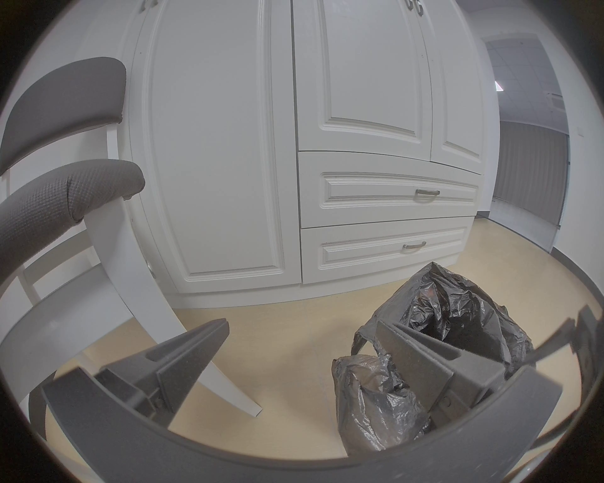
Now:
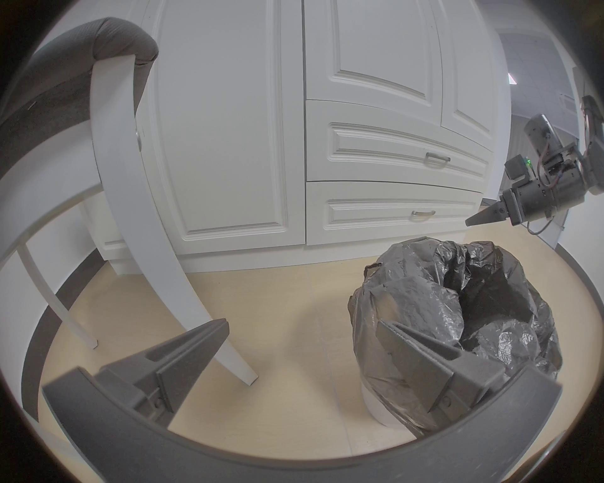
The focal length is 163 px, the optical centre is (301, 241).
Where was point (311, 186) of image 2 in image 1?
[305, 233]
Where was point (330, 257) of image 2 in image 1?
[326, 292]
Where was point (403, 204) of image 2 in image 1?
[394, 240]
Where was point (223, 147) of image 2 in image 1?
[221, 198]
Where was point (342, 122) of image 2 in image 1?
[333, 171]
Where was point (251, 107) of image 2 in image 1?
[246, 160]
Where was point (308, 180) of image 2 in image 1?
[302, 227]
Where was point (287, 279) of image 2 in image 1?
[285, 315]
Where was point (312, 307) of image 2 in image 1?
[309, 342]
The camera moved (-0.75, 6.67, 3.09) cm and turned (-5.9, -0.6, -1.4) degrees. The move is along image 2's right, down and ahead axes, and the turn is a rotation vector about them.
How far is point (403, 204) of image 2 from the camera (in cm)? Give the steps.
Same point in image 1: (394, 240)
Lens distortion: too large to triangulate
Depth by eye: about 44.1 cm
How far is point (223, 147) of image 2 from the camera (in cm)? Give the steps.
Same point in image 1: (221, 198)
Lens distortion: too large to triangulate
Depth by eye: about 30.1 cm
